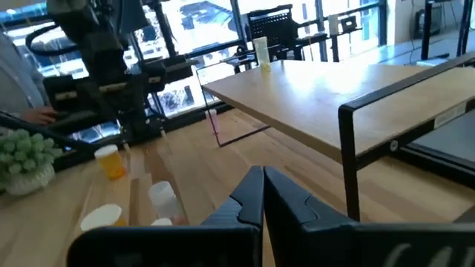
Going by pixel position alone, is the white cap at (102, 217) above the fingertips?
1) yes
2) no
2) no
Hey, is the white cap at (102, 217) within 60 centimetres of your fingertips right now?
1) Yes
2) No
1) Yes
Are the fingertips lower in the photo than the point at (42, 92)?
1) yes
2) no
1) yes
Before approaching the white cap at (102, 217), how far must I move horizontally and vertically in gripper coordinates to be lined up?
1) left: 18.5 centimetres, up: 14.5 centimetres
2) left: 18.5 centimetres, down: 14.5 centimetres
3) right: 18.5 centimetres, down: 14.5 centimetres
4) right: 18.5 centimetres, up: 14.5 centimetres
2) left: 18.5 centimetres, down: 14.5 centimetres
